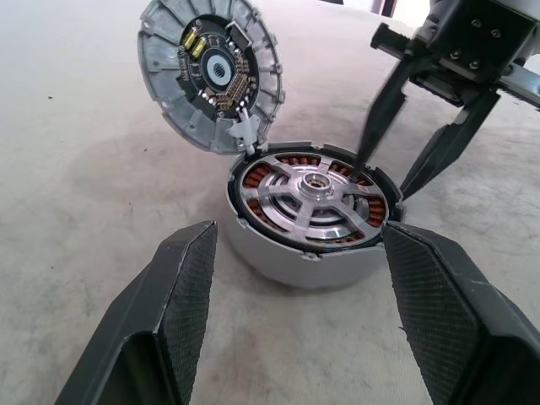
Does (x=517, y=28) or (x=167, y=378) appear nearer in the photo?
(x=167, y=378)

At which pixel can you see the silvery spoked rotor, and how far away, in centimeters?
(314, 186), 16.8 centimeters

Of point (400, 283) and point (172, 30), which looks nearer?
point (400, 283)

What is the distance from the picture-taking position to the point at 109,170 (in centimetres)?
20.6

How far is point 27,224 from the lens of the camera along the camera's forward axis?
167 millimetres

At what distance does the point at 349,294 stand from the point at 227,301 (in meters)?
0.055

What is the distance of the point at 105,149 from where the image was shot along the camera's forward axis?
223 mm

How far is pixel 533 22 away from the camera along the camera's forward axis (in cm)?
14.4

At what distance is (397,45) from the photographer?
18.9 cm

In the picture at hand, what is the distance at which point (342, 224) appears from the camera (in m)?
0.157

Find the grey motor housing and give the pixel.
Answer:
(292, 258)

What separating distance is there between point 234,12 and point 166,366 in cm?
15.7

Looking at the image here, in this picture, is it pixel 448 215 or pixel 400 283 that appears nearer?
pixel 400 283

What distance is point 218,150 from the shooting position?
171 millimetres

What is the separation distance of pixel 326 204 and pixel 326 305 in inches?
1.89

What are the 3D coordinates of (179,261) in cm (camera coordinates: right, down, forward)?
(-2.0, 1.2, 7.3)

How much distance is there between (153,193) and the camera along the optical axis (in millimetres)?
193

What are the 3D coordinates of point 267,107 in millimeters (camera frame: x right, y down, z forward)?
(-1, -56, 186)

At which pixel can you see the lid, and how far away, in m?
[210, 70], 0.161 m

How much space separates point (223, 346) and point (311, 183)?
8.9 centimetres
